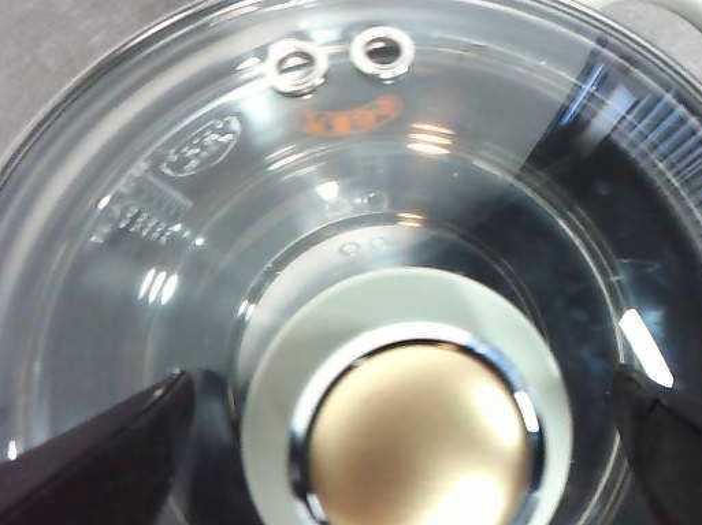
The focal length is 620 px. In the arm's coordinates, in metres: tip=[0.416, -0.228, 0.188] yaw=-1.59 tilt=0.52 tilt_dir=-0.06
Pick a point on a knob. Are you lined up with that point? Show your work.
Knob: at (415, 442)
Where the gripper would land: (404, 388)
Offset right in the image: about 0.001 m
Offset up in the image: about -0.009 m
Image right, in the arm's axes = (cos(yaw), sin(yaw)) = (cos(-1.59), sin(-1.59)) = (-0.019, -1.000)
Image up, in the arm's axes = (-sin(yaw), cos(yaw)) = (1.000, -0.019)
Move = offset right * image right + offset up * image up = 0.001 * (-0.019, -1.000) + (-0.009) * (1.000, -0.019) = (-0.009, -0.001) m
New position = tip + move = (0.416, -0.228) + (-0.009, -0.001) = (0.407, -0.229) m
Distance to move = sqrt((-0.009)^2 + (-0.001)^2) = 0.009 m
Lined up (within 0.02 m)? 0.009 < 0.02, so yes
